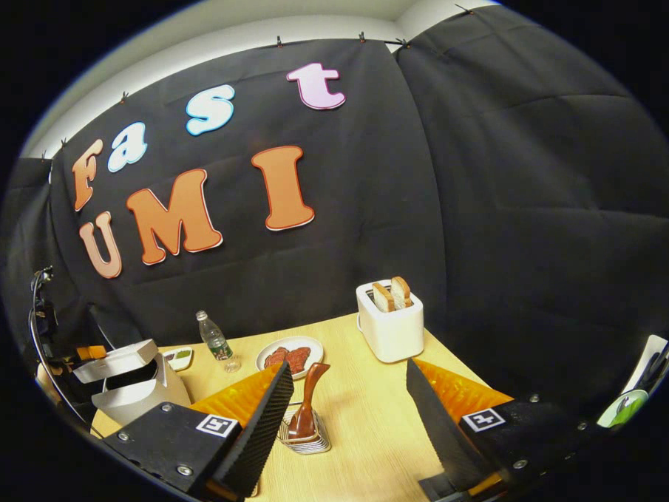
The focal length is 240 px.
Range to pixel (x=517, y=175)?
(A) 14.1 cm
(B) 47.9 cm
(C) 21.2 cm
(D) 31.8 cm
B
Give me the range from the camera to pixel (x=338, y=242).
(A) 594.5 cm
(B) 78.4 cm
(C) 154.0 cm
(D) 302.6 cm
B
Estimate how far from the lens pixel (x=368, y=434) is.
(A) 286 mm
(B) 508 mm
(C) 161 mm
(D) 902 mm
A
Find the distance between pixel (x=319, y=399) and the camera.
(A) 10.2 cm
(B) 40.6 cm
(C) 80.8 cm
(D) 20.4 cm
B
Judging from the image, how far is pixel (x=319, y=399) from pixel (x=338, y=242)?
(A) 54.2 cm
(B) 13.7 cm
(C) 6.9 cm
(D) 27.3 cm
A
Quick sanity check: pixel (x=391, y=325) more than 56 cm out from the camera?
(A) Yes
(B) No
B
